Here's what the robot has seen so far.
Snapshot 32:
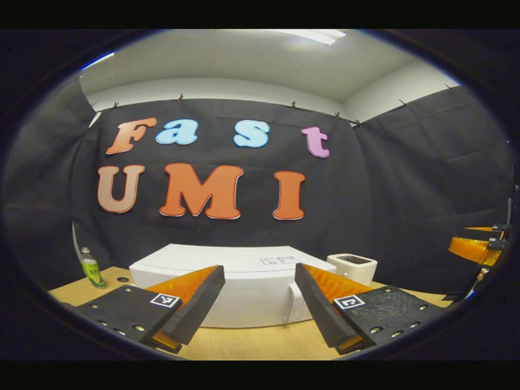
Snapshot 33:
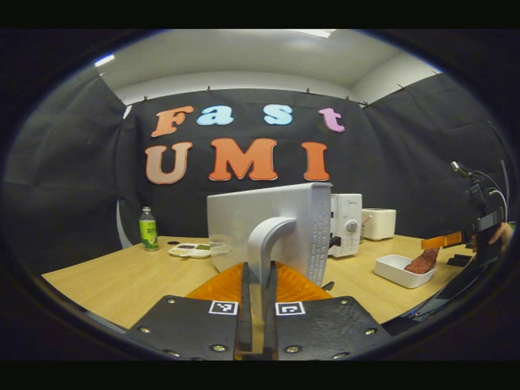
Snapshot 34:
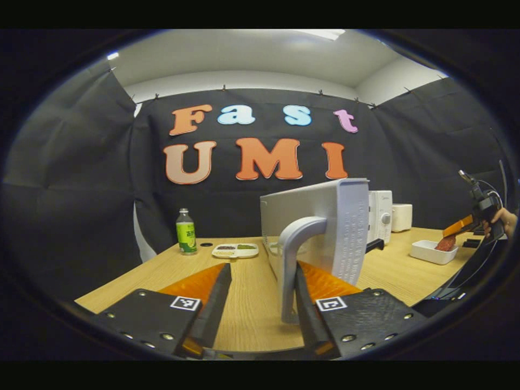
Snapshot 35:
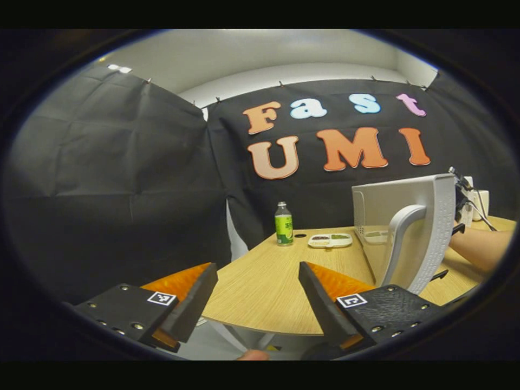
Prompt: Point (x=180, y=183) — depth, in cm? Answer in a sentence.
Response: In camera coordinates, point (x=180, y=183) has a depth of 88.9 centimetres.

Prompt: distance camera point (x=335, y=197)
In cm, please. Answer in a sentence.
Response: By my estimate, point (x=335, y=197) is 96.0 centimetres from the camera.

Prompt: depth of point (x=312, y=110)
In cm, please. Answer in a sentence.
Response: Point (x=312, y=110) appears at a camera distance of 100.1 centimetres.

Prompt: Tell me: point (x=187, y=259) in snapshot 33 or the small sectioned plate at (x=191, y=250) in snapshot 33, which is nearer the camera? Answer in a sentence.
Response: Looking at point (x=187, y=259) in snapshot 33 and the small sectioned plate at (x=191, y=250) in snapshot 33, what sits nearer the lens is point (x=187, y=259) in snapshot 33.

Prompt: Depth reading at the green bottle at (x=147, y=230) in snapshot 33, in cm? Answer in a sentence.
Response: Seen from the camera, the green bottle at (x=147, y=230) in snapshot 33 lies at a depth of 53.0 centimetres.

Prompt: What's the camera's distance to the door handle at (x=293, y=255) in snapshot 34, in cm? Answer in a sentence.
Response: From where the picture was taken, the door handle at (x=293, y=255) in snapshot 34 is about 13.0 centimetres away.

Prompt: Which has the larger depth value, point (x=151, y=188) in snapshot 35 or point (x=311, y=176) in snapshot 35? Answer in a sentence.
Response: Seen from the camera, of point (x=151, y=188) in snapshot 35 and point (x=311, y=176) in snapshot 35 the further one is point (x=311, y=176) in snapshot 35.

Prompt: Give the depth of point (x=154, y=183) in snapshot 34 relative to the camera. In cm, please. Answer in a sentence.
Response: The camera sees point (x=154, y=183) in snapshot 34 at a depth of 99.1 centimetres.

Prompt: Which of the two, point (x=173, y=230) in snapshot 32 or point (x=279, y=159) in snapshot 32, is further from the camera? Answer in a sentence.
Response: Between point (x=173, y=230) in snapshot 32 and point (x=279, y=159) in snapshot 32, the one lying at greater depth is point (x=279, y=159) in snapshot 32.

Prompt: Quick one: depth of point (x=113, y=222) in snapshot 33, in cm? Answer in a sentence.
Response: The depth of point (x=113, y=222) in snapshot 33 is 82.7 centimetres.

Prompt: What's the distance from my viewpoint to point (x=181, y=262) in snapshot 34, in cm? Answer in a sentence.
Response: Point (x=181, y=262) in snapshot 34 has a depth from the camera of 47.3 centimetres.

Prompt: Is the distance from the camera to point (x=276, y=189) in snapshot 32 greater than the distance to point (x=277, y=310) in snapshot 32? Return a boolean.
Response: True

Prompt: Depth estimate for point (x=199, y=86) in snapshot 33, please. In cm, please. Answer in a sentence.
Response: The camera depth at point (x=199, y=86) in snapshot 33 is 143.7 centimetres.

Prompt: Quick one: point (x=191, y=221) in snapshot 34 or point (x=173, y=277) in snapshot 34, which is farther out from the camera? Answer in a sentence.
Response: Given point (x=173, y=277) in snapshot 34 and point (x=191, y=221) in snapshot 34, the farther one from the lens is point (x=191, y=221) in snapshot 34.

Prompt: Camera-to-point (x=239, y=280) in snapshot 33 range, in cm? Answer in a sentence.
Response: The range from the camera to point (x=239, y=280) in snapshot 33 is 10.3 centimetres.

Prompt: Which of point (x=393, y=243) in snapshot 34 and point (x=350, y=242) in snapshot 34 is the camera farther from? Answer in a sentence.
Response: Seen from the camera, of point (x=393, y=243) in snapshot 34 and point (x=350, y=242) in snapshot 34 the further one is point (x=393, y=243) in snapshot 34.

